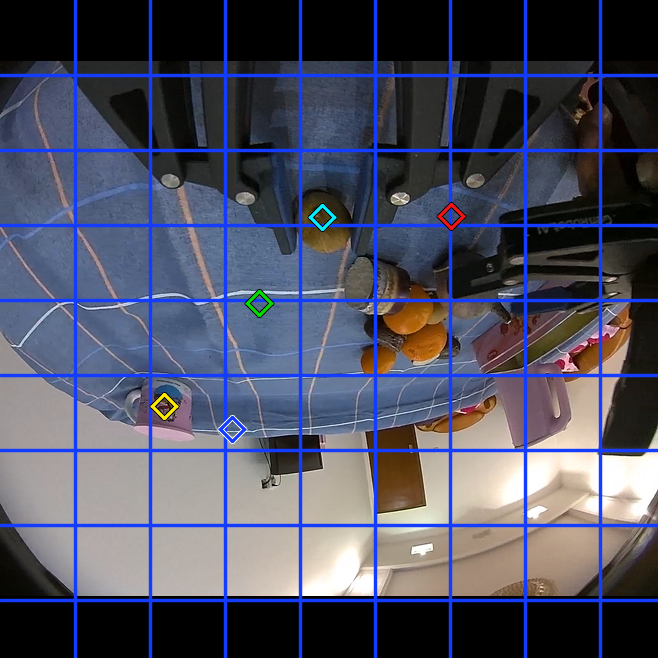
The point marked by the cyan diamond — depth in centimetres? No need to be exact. 10 cm
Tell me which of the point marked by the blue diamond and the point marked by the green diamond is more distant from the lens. The point marked by the blue diamond
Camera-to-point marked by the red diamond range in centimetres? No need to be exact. 13 cm
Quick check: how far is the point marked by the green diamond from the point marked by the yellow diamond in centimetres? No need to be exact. 25 cm
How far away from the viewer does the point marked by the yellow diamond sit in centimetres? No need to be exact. 29 cm
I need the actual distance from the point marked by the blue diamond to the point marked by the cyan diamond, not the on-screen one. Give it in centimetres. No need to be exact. 43 cm
